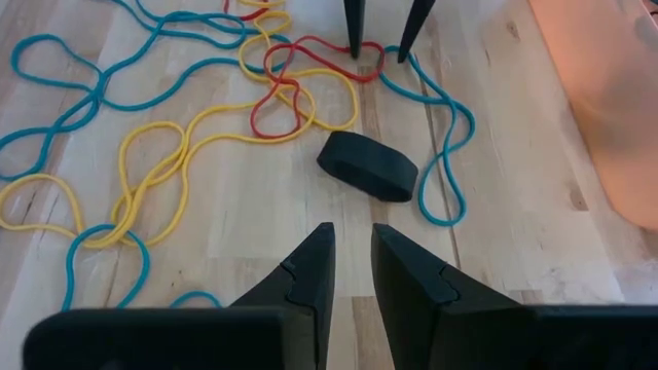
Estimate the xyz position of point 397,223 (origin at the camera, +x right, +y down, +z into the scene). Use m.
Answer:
(0.039, 0.022, 0.186)

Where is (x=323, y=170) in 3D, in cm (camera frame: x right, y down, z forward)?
(-0.2, -0.8, 19.8)

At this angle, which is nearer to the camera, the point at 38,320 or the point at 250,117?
the point at 38,320

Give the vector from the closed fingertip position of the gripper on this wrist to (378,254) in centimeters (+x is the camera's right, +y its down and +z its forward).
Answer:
(0.4, 0.2, -1.3)

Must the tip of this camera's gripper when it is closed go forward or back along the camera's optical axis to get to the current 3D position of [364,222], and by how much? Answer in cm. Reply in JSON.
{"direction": "forward", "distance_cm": 7.6}

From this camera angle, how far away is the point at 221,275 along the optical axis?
0.552 feet

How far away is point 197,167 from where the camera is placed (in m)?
0.194

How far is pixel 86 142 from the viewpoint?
0.197 m

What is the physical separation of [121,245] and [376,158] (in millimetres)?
140

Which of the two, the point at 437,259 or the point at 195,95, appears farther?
the point at 195,95

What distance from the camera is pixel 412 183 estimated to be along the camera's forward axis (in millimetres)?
183

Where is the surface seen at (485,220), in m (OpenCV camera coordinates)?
(0.090, 0.021, 0.190)

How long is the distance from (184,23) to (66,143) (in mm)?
117

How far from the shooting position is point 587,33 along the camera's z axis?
21.6 centimetres

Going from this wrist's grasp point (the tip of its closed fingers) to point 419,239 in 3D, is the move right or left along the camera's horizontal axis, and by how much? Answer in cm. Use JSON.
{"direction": "right", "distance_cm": 4.0}

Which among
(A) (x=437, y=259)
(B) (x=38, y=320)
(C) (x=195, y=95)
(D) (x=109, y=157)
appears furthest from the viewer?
(C) (x=195, y=95)

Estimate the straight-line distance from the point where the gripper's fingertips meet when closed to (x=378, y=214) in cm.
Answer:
8.1

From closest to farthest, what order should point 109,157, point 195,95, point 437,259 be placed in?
point 437,259 → point 109,157 → point 195,95

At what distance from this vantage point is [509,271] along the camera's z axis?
0.177 m

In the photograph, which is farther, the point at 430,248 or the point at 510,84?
the point at 510,84

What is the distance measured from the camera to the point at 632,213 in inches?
7.43

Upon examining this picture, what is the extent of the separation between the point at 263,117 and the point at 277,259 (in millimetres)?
91

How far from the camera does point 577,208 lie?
0.644 feet

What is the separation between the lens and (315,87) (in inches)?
8.86

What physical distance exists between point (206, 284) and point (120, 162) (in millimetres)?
89

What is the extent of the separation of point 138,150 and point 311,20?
15.5 centimetres

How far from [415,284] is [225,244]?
128mm
